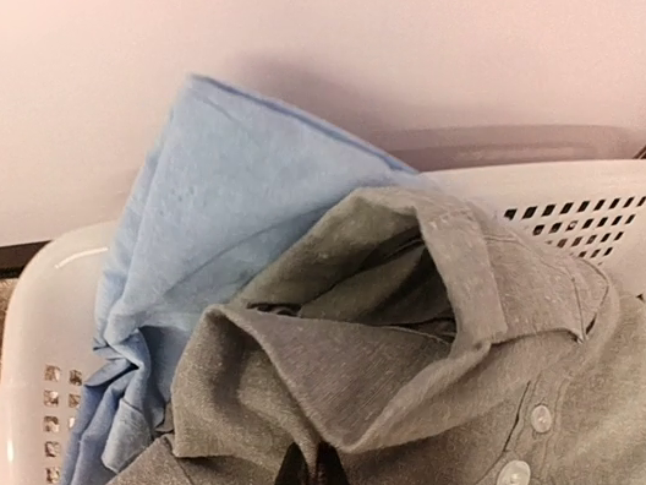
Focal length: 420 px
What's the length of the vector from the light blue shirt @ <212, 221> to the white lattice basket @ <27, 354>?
Straight line: 9.5 cm.

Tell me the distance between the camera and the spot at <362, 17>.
14.8 cm from the camera.

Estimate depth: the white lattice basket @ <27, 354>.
Roughly 12.8 cm.

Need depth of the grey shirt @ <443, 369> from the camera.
Maybe 10.0 cm.

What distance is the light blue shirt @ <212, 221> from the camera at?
Maybe 11.6 cm.

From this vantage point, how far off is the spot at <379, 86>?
18.4 cm, roughly.

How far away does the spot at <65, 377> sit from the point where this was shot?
14.2 cm or so.

